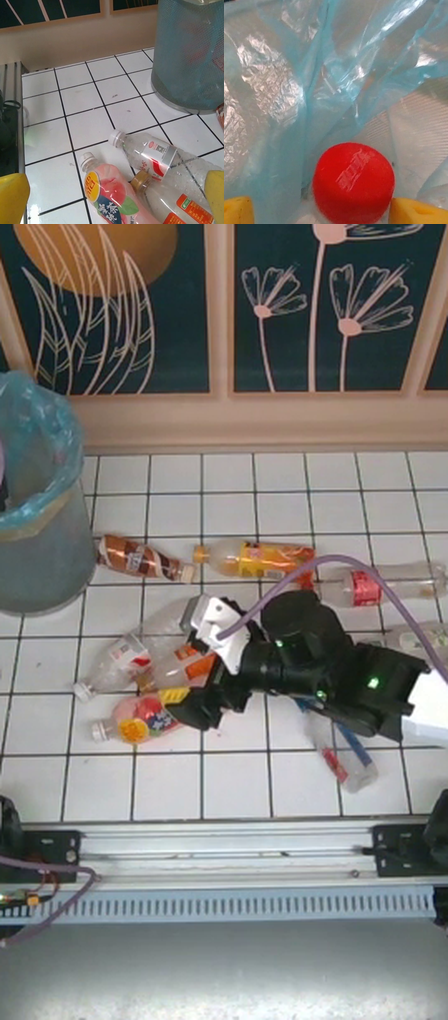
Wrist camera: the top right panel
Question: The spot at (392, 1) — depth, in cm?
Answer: Around 16.1cm.

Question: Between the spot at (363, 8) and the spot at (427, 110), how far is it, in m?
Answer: approx 0.092m

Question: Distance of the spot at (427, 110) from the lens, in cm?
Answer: About 20.6cm from the camera.

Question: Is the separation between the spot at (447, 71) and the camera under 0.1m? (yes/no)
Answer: no

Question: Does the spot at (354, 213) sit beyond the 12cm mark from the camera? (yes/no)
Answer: no

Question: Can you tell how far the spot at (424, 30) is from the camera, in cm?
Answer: The spot at (424, 30) sits about 16.7cm away.

